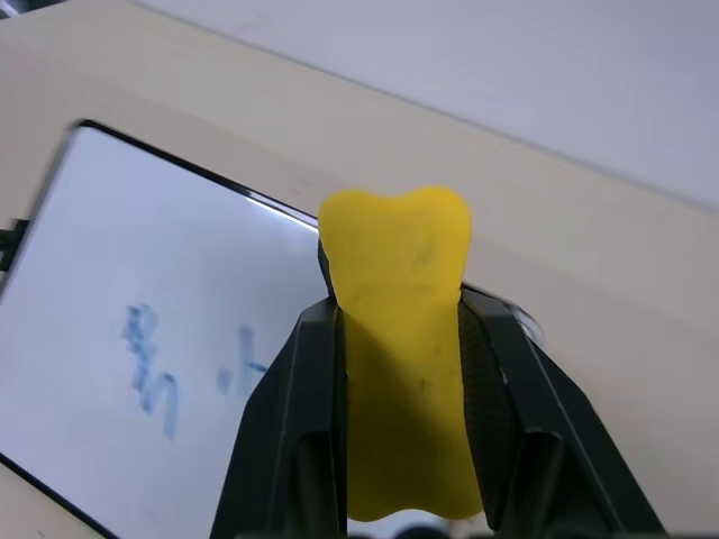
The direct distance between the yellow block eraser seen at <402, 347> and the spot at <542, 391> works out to 3 cm.
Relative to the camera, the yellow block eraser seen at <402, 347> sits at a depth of 9 cm.
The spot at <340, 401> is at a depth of 7 cm.
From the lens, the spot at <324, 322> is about 8 cm away.
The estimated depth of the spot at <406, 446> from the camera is 9 cm.
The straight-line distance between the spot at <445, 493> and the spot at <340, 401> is 4 cm.
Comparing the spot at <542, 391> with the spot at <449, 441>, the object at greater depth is the spot at <449, 441>.
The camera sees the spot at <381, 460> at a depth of 9 cm.
